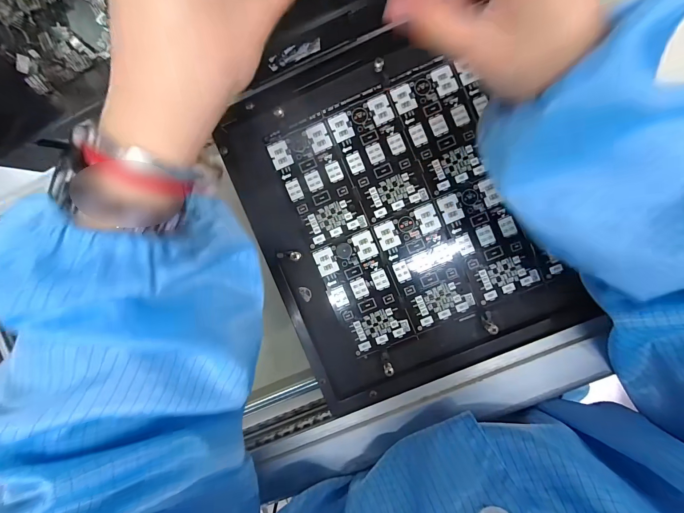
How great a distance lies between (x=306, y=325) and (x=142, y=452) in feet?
0.461

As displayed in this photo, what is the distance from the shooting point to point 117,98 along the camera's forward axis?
0.436ft

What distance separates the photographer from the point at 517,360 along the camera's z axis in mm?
266

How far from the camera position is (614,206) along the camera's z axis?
17.0 cm

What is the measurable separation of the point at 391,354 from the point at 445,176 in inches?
6.26

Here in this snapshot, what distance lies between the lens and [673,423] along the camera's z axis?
23.1 cm

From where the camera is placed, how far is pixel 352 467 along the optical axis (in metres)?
0.273

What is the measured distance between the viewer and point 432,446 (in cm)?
21.9

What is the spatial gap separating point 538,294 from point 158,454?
293mm

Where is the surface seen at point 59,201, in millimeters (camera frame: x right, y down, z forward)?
(-117, -23, 133)

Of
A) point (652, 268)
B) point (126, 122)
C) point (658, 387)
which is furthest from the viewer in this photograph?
point (658, 387)

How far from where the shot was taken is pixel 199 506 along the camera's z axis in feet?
0.716

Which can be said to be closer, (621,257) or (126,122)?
(126,122)

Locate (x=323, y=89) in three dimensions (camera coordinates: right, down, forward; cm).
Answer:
(-1.6, -14.5, 27.8)

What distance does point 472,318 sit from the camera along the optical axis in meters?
0.273

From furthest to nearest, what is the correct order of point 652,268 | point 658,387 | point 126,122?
point 658,387 → point 652,268 → point 126,122

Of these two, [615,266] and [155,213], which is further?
[615,266]

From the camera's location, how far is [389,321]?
278 mm

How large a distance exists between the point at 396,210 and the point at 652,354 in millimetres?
217

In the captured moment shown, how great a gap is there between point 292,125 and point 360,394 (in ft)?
0.791

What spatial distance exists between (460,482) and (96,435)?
20.7 centimetres

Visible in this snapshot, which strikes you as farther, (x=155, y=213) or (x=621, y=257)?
(x=621, y=257)

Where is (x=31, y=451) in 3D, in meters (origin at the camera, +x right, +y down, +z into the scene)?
(-0.157, 0.099, 0.162)
